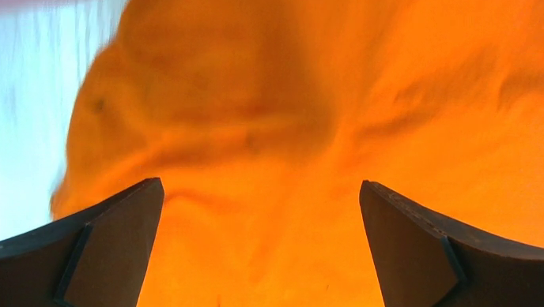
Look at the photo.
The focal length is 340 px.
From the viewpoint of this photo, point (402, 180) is 20 cm away.
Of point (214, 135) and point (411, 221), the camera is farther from point (214, 135).
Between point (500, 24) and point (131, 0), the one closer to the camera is point (131, 0).
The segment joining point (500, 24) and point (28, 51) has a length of 20 cm.
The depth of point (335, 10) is 14 cm.
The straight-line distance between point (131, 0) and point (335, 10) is 8 cm.
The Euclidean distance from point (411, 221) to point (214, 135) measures 10 cm.
